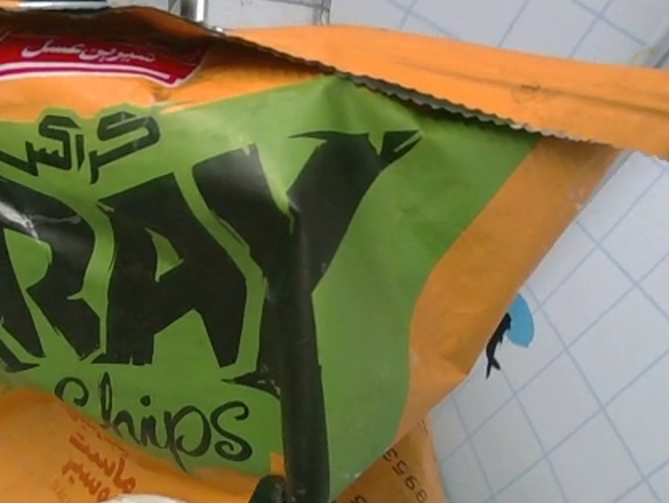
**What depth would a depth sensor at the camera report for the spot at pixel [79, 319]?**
0.091 m

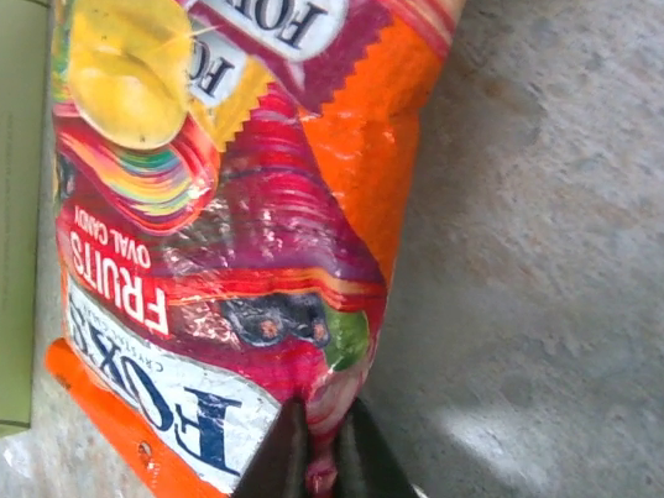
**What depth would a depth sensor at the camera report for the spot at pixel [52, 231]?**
0.199 m

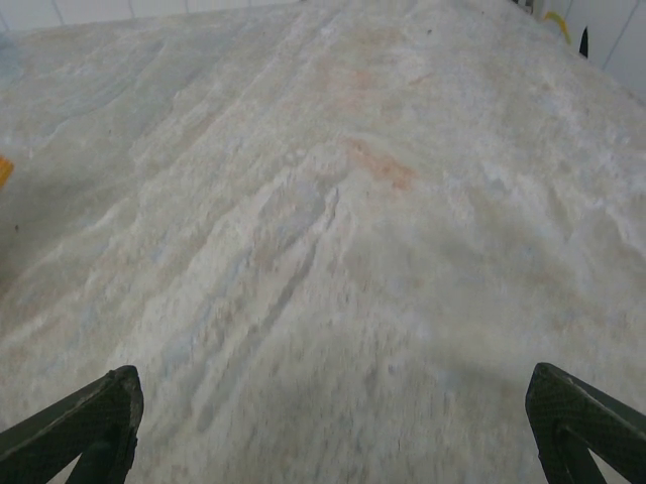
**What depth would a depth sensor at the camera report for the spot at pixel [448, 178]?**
0.215 m

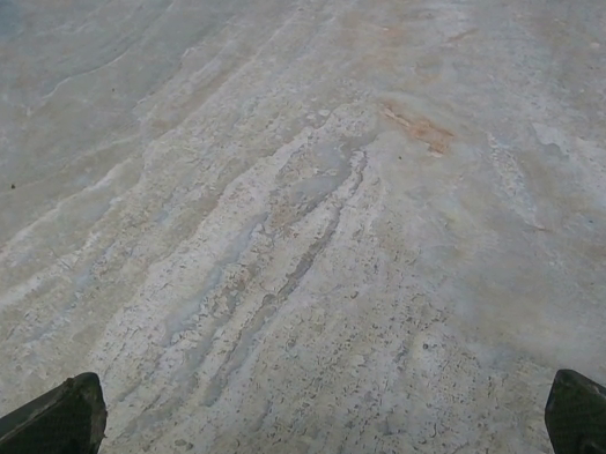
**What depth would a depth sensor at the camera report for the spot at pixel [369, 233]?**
0.178 m

